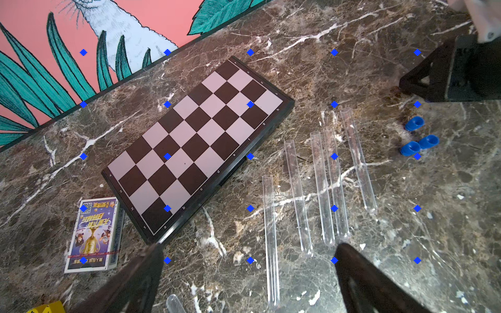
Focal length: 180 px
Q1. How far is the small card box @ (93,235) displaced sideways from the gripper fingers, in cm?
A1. 21.1 to the left

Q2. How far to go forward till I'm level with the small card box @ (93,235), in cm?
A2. 10.5

